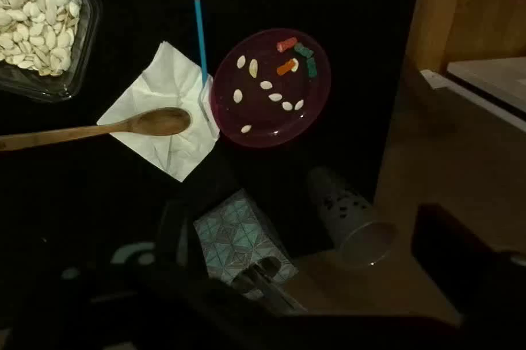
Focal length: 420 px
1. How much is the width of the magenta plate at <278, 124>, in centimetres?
Roughly 18.7 cm
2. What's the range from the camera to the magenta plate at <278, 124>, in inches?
Roughly 26.5 in
